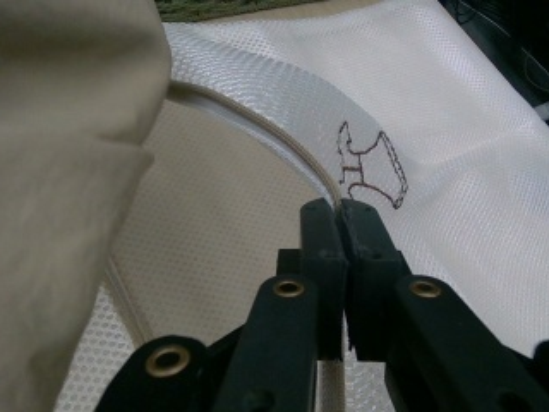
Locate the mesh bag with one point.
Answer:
[470, 172]

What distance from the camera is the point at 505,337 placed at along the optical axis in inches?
9.61

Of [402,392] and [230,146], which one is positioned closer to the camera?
[402,392]

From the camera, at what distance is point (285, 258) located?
9.3 centimetres

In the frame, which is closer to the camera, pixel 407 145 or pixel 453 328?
pixel 453 328

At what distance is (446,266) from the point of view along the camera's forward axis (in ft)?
0.843

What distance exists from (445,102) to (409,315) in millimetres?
320

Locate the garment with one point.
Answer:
(24, 172)

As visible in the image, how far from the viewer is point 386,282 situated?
77 millimetres

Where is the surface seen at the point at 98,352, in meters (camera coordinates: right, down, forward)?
(-0.085, 0.071, 0.186)

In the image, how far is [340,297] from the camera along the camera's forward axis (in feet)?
0.263

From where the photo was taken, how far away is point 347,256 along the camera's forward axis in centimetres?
8.6

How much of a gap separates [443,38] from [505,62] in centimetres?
145.8

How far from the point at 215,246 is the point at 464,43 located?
334mm

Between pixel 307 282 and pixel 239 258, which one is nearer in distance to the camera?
pixel 307 282

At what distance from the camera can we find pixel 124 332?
192 mm

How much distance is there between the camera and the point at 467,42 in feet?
1.222

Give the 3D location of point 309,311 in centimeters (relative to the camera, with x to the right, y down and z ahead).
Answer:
(0.6, 1.9, 6.6)
